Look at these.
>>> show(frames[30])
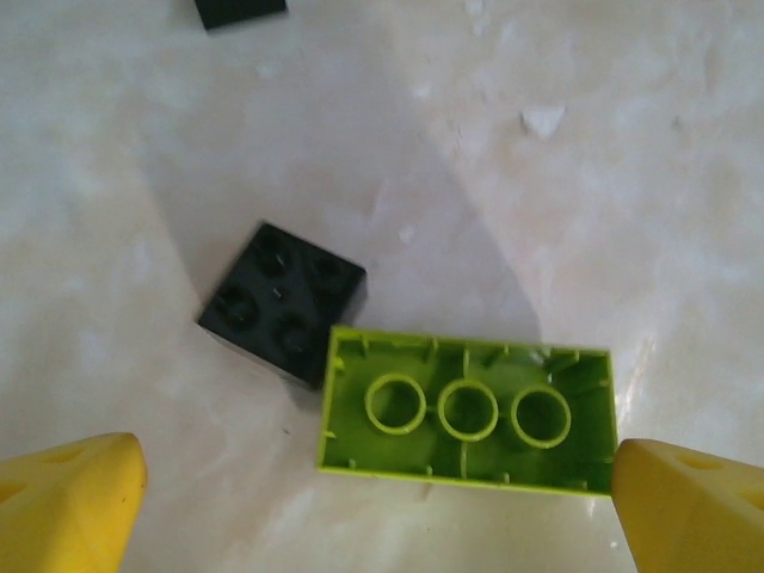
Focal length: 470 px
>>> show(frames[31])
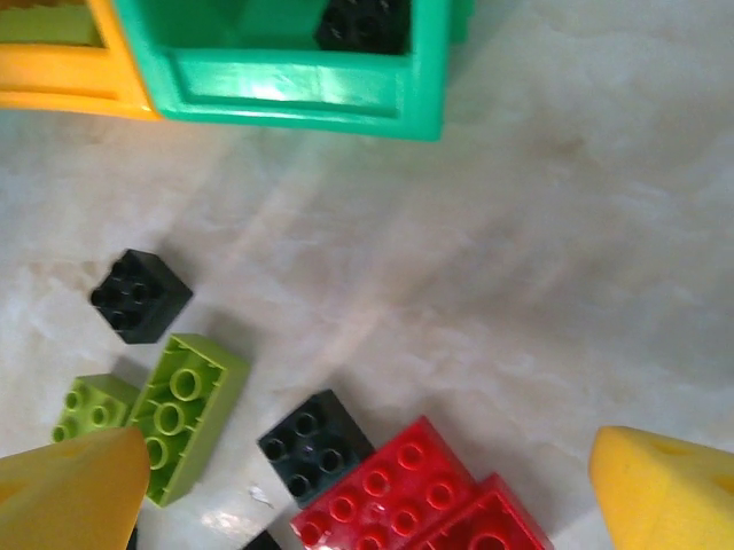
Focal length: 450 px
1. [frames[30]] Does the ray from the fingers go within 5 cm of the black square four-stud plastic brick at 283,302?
Yes
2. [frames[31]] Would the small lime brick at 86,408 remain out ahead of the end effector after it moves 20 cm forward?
No
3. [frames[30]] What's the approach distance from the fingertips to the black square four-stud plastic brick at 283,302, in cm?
Looks like 3.2 cm.
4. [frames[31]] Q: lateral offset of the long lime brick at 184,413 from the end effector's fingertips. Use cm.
Something like 7.6 cm to the left.
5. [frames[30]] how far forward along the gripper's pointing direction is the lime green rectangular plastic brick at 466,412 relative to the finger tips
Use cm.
Estimated 1.9 cm.
